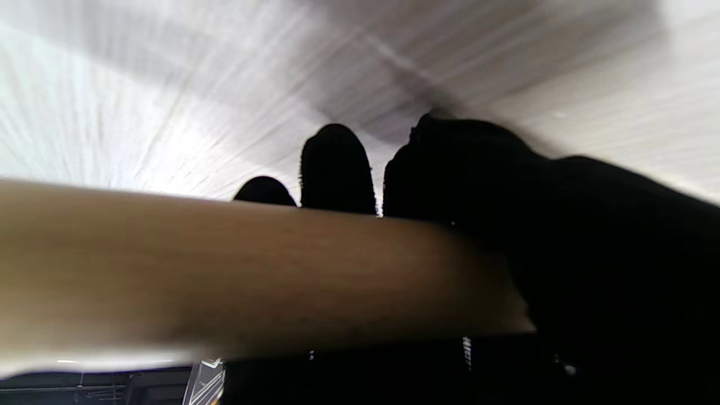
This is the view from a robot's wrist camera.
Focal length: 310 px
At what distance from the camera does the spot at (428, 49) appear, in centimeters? about 7.2cm
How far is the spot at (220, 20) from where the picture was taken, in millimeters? about 72mm
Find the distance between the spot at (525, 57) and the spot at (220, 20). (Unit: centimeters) about 7.2cm
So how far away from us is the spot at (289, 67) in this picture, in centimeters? about 8.4cm
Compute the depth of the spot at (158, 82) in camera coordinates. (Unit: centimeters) about 9.7cm
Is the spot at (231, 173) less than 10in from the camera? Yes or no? yes
